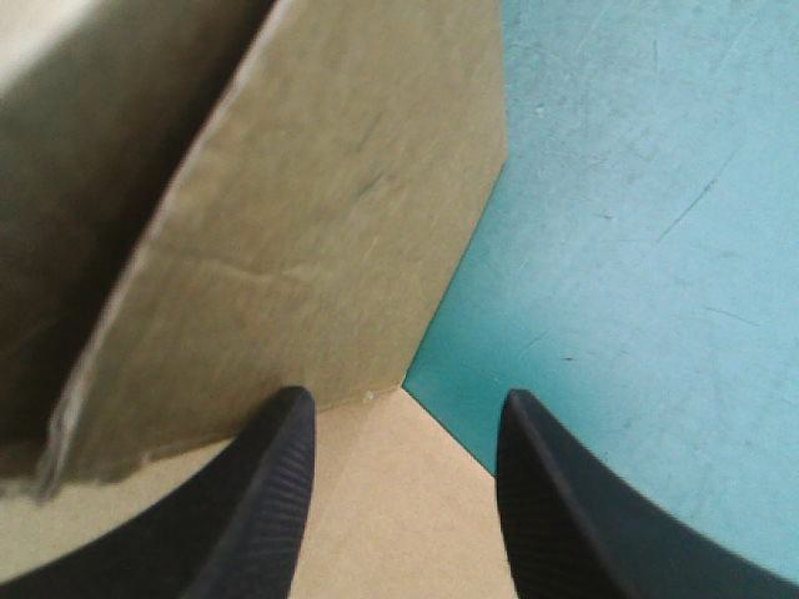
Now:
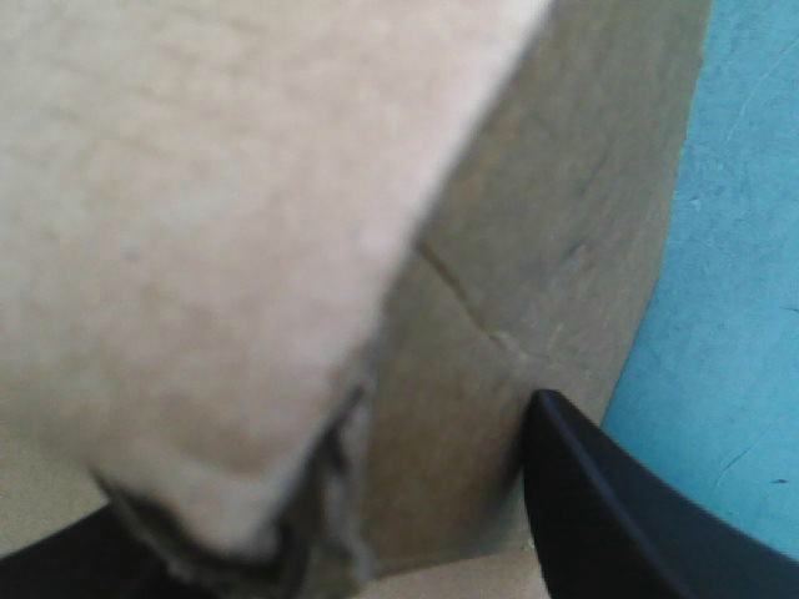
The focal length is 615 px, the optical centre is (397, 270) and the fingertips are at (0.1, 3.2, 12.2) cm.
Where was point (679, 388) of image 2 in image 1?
[500, 276]
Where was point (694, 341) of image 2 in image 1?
[519, 237]
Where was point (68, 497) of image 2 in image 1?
out of view
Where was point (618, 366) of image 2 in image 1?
[459, 246]
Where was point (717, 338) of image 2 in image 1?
[538, 236]
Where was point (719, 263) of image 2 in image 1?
[551, 170]
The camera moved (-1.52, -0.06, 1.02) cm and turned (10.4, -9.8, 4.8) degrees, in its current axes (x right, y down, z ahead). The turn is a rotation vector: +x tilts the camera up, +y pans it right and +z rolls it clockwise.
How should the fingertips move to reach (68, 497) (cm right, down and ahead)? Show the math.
Match in image 1: out of view, so can't triangulate
Depth: about 28.6 cm
Right of the camera: about -15.1 cm
Down from the camera: about 10.4 cm
From the fingertips = (right, down, depth) - fingertips = (-15.1, 10.4, 28.6) - (0.1, 3.2, 12.2) = (-15.2, 7.2, 16.4) cm
Is that point where the fingertips would close? no
